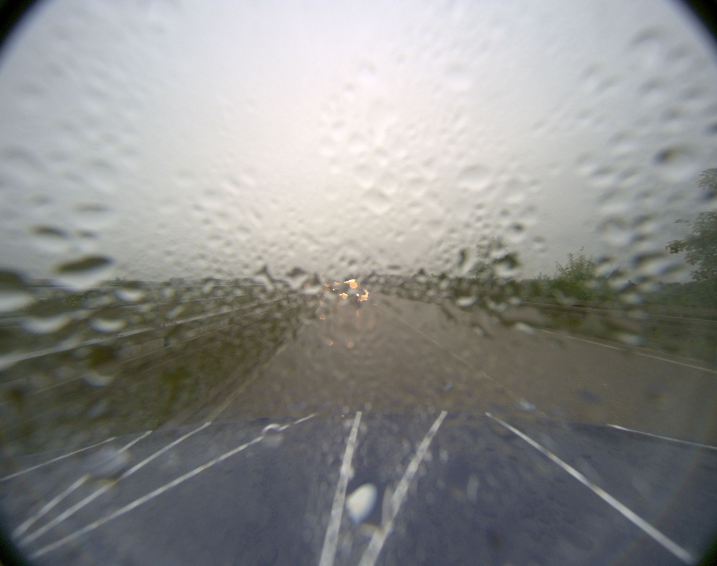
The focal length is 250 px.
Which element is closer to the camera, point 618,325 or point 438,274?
point 618,325

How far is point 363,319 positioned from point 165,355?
7642mm

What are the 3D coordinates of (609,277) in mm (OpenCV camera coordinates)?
(12507, -433, 12617)

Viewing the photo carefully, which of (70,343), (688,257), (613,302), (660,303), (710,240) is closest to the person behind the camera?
(70,343)

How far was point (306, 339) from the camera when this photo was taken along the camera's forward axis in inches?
298

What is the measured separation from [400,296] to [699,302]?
66.7 ft

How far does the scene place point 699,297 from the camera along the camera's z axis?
7715 mm

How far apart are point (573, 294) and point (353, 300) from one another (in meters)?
12.7

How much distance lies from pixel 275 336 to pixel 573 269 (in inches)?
616

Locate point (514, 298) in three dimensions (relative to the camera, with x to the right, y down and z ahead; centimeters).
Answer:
(655, 56, 1068)

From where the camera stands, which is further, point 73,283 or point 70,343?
point 73,283

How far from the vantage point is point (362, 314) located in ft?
43.0

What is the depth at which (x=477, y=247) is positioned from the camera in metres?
20.6

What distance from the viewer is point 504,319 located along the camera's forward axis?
1026 cm

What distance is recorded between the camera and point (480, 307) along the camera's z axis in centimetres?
1255

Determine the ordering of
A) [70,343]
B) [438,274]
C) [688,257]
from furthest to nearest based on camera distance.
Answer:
1. [438,274]
2. [688,257]
3. [70,343]

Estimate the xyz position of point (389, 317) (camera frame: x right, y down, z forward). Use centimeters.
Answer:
(141, 149, 1198)

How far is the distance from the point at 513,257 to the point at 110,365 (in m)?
22.0

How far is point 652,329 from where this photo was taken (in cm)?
562

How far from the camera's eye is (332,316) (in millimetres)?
12835

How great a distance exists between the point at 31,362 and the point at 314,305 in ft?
39.3

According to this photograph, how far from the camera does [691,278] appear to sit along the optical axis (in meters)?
8.17

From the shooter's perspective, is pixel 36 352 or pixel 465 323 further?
pixel 465 323
